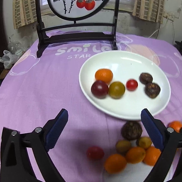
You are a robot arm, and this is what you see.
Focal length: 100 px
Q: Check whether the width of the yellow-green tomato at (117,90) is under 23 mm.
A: no
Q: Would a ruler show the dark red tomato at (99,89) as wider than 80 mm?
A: no
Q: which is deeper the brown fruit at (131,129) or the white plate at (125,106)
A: the white plate
